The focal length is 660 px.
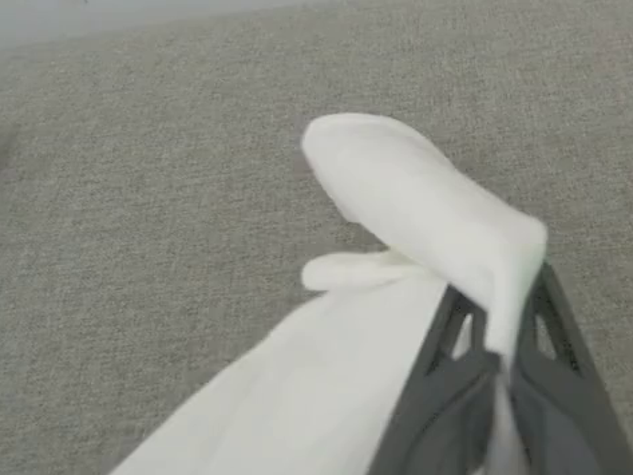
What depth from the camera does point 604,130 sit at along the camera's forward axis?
0.690ft

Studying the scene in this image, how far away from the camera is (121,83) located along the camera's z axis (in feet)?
0.963

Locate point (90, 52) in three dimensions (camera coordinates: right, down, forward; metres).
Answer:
(-0.093, -0.079, 0.320)

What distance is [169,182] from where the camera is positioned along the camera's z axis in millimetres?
243

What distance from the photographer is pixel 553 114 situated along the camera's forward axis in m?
0.221

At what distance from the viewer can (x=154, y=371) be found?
7.74 inches

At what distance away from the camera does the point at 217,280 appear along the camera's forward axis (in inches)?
8.30

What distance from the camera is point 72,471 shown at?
0.185m

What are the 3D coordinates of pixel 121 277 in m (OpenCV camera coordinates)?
(-0.056, 0.012, 0.221)

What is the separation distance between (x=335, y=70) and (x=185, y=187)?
0.073 metres

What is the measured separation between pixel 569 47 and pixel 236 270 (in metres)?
0.149

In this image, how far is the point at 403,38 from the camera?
0.268 m

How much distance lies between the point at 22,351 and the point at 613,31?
22.7cm

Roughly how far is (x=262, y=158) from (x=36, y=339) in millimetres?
85

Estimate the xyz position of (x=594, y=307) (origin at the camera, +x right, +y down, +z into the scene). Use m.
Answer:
(0.076, 0.019, 0.172)

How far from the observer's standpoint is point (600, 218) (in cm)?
18.9
